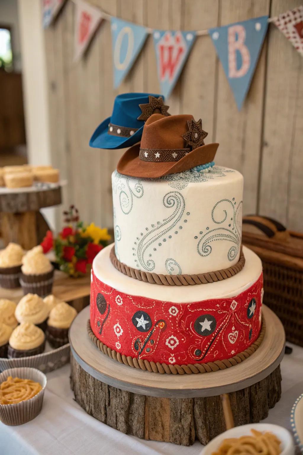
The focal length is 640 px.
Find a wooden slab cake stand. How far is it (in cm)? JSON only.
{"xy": [174, 392], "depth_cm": 83.1}
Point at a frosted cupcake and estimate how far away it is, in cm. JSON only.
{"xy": [37, 273], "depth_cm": 116.5}
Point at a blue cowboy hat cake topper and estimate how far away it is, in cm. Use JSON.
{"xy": [127, 120], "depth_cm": 94.0}
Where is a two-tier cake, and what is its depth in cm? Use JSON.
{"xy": [175, 257], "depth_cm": 86.6}
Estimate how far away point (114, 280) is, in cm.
89.3
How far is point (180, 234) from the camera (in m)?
0.855
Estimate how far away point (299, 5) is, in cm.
110.8
